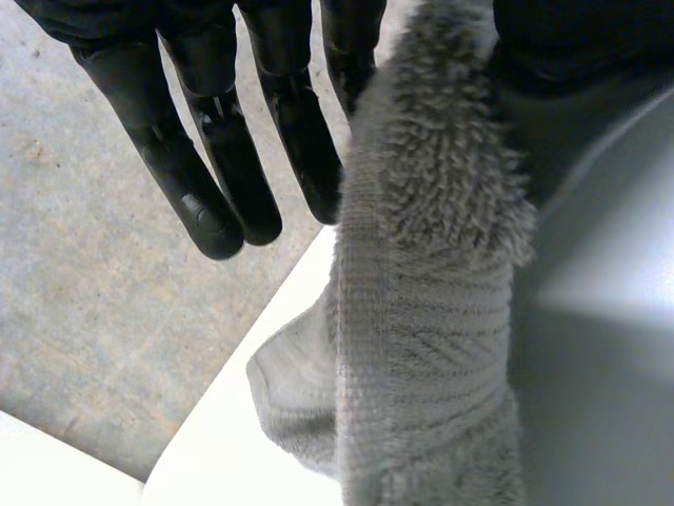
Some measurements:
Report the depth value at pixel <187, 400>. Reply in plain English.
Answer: Measured from the camera, pixel <187, 400> is 0.657m away.
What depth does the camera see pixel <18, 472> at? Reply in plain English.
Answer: The camera is separated from pixel <18, 472> by 0.493m.
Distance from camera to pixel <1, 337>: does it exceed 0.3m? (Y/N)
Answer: Y
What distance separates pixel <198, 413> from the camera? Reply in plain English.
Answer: The depth of pixel <198, 413> is 0.609m.
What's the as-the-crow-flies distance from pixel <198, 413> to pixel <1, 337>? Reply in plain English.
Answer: As the crow flies, pixel <198, 413> to pixel <1, 337> is 0.296m.
